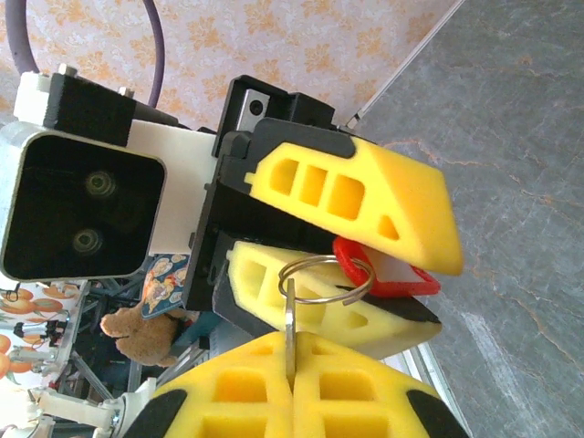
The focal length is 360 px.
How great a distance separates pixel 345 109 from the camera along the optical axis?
71.7 centimetres

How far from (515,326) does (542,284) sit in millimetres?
47

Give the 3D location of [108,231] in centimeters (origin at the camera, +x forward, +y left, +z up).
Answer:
(11.0, 5.8, -0.5)

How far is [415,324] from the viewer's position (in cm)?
8.2

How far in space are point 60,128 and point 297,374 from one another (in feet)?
0.309

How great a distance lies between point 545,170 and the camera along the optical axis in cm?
36.1

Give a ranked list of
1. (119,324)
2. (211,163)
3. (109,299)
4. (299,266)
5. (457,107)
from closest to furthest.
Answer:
(299,266)
(211,163)
(457,107)
(119,324)
(109,299)

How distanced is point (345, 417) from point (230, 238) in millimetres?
80

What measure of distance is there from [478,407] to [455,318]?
0.283 ft

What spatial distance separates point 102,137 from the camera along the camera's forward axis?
111 mm

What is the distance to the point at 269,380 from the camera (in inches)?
2.73

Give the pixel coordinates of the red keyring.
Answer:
(354, 255)

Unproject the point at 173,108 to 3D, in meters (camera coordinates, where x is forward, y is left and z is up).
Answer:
(0.650, 0.223, 0.198)

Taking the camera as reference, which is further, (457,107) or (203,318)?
(203,318)

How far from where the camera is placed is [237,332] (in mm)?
750

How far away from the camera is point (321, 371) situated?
7.1 cm

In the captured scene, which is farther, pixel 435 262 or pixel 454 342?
pixel 454 342

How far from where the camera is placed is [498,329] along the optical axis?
35.0 centimetres
